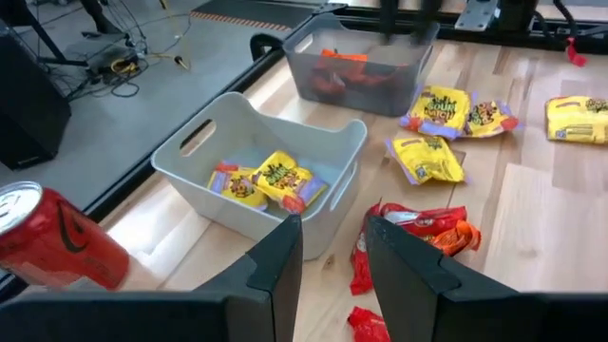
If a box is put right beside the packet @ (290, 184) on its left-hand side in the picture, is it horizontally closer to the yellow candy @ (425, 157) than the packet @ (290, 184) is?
no

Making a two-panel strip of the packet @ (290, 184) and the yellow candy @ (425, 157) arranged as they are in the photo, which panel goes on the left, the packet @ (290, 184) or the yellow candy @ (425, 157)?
the packet

